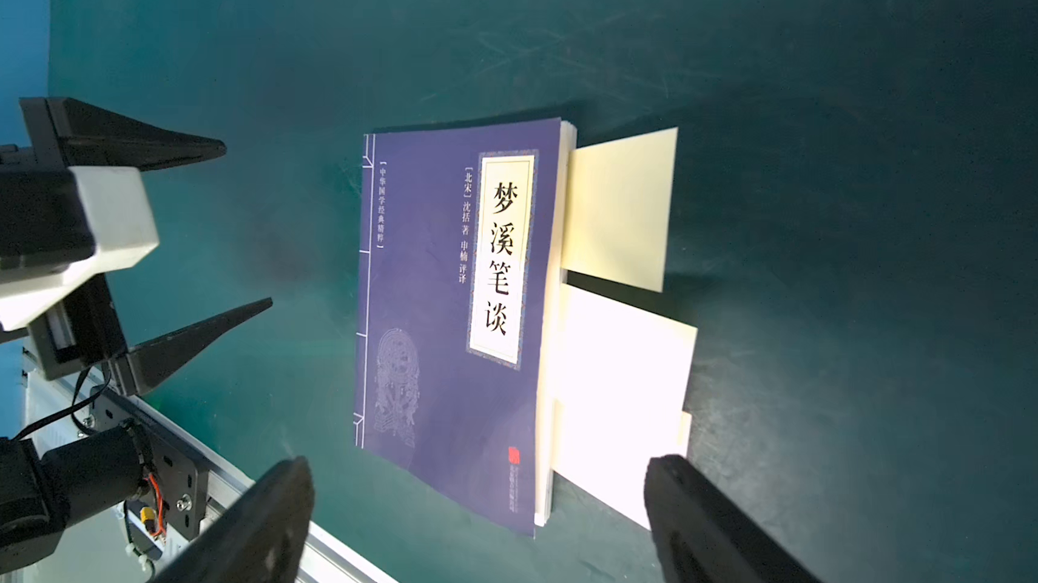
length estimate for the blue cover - 195 millimetres
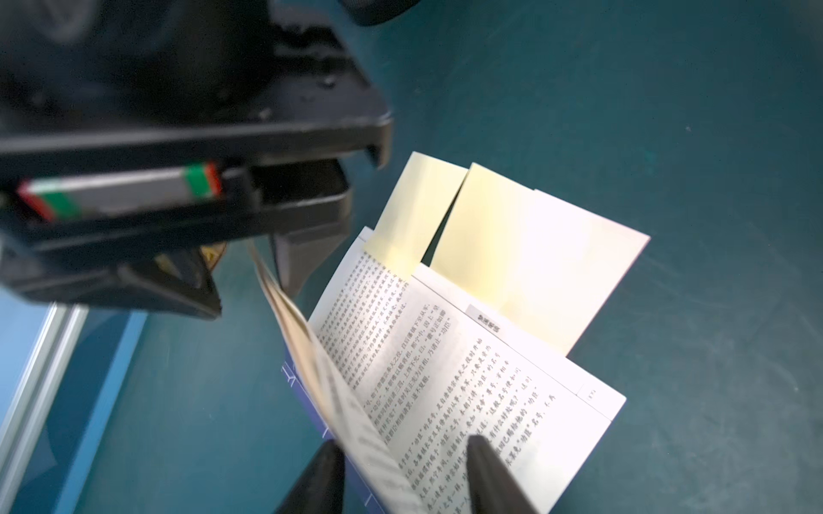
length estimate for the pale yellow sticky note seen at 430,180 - 80 millimetres
